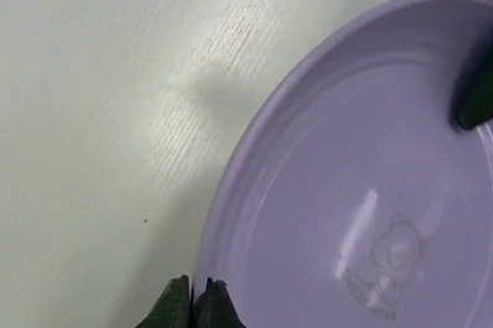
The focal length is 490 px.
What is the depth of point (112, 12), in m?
0.365
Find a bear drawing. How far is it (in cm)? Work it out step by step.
Pixel: (387, 269)
Opposite edges: (369, 297), (415, 228)
Size in the image = sqrt((415 - 369)^2 + (297 - 228)^2) = 83 px
True size ≈ 3.5 cm
Distance = focal length * true size / size in the image = 490 * 3.5 / 83 = 20.7 cm
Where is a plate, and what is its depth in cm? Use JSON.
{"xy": [379, 235], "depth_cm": 19.1}
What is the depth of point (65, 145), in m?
0.366
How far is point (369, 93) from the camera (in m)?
0.171
